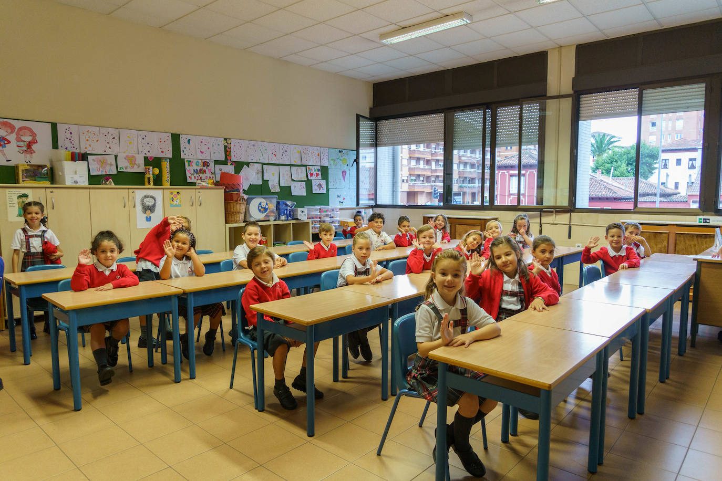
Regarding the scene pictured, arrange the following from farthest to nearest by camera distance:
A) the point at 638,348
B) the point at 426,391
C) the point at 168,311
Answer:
the point at 168,311, the point at 638,348, the point at 426,391

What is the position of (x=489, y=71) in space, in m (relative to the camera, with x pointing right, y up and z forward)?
(2.04, 2.69, 7.45)

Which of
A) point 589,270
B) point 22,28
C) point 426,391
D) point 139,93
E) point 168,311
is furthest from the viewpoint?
point 139,93

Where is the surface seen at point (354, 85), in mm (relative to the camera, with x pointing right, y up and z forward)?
(-119, 2823, 8516)

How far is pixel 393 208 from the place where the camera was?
8930 mm

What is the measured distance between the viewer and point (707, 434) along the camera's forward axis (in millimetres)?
2541

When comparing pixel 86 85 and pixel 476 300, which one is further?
pixel 86 85

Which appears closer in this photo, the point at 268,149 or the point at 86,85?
the point at 86,85

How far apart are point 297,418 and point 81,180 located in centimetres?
388

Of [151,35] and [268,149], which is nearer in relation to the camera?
[151,35]

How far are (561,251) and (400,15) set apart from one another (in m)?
3.31

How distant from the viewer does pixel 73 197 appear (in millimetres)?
4891

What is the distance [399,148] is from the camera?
29.6 feet

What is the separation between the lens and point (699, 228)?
556 centimetres

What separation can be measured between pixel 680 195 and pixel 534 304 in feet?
15.8

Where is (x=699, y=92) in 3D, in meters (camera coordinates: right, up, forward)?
(4.23, 1.86, 5.86)

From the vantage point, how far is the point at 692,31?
577 centimetres

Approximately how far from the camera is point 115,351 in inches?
137

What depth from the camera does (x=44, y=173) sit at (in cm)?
491

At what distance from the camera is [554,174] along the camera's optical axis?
7.01 m

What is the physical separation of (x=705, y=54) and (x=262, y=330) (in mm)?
6276

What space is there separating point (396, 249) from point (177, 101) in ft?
11.3

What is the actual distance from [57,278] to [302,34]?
4152mm
